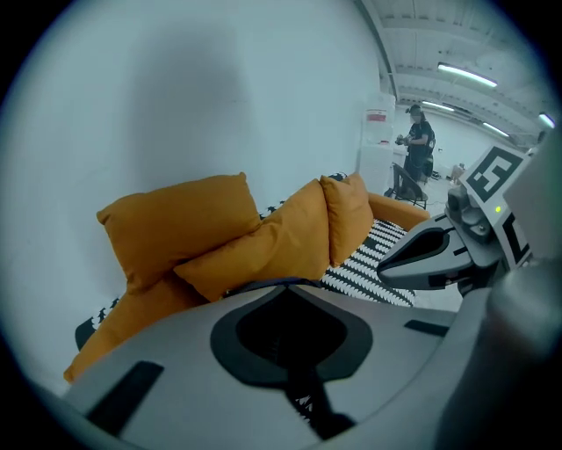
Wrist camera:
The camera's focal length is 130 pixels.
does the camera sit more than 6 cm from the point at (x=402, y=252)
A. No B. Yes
B
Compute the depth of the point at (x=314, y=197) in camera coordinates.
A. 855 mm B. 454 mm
B
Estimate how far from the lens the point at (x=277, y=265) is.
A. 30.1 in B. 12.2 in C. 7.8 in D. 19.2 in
B
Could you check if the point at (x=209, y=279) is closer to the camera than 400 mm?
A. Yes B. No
A
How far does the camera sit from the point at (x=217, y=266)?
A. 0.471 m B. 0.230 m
B
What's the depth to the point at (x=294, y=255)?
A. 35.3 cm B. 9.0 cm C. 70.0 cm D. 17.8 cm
A
